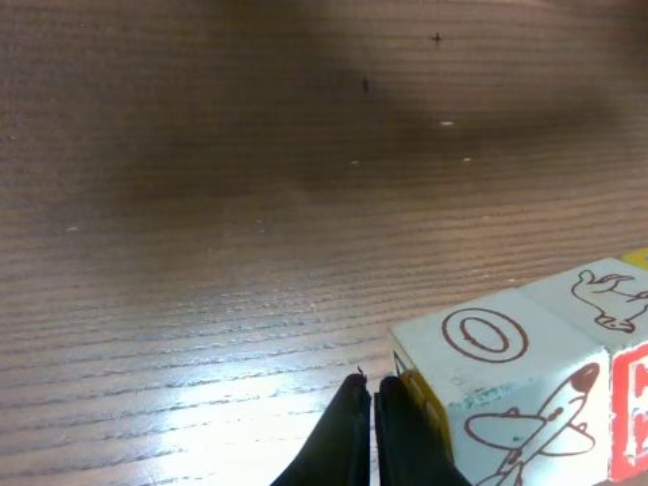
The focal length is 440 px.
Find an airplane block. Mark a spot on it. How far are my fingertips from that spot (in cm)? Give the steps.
Where the fingertips would meet: at (371, 398), depth ≈ 9.5 cm
Airplane block: at (502, 370), depth ≈ 7.8 cm
Forward = object depth − fingertip depth = 7.8 − 9.5 = -1.7 cm
Right of the fingertips ≈ 2.4 cm
Down from the fingertips ≈ -1.1 cm
Distance = √(forward² + right² + down²) = √((-1.7)² + 2.4² + (-1.1)²) = 3.1 cm
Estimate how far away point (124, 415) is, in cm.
15.2
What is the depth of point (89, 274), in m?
0.147
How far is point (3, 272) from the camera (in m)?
0.139
